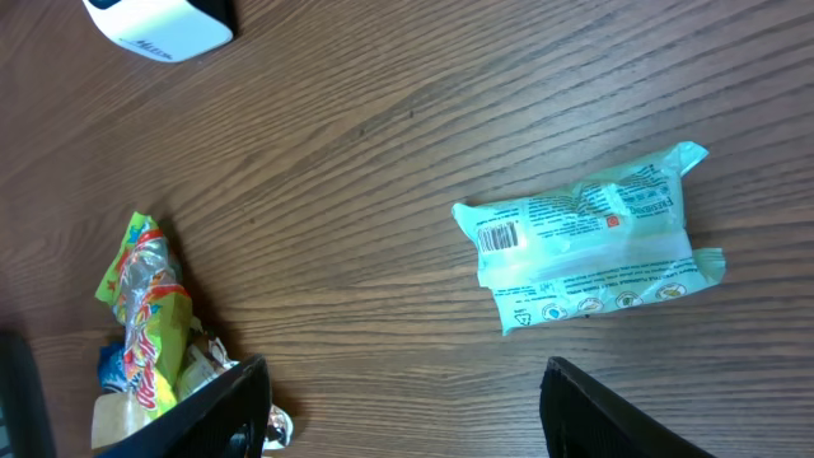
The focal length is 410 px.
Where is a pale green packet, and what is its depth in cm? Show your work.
Pixel: (586, 253)
Edge pixels: (478, 274), (683, 219)
Apparent span = sqrt((683 - 478)^2 + (274 - 219)^2) = 212 px
Real span: about 10.3 cm
Distance from the camera = focal length * real span / apparent span = 410 * 10.3 / 212 = 19.9 cm
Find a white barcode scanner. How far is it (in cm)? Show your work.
Pixel: (168, 29)
Edge pixels: (102, 31), (232, 31)
Apparent span = 232 - 102 = 130 px
Real span: about 9.4 cm
Distance from the camera = focal length * real span / apparent span = 410 * 9.4 / 130 = 29.6 cm
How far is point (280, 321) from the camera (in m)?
0.347
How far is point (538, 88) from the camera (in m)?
0.234
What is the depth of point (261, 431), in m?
0.091
